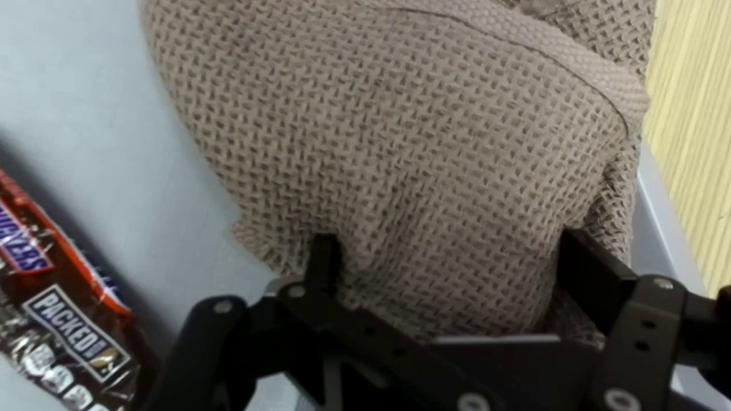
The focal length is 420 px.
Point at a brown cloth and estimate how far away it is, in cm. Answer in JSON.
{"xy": [400, 142], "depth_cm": 14.1}
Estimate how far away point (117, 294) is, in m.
0.148
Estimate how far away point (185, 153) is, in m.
0.157
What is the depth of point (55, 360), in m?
0.132
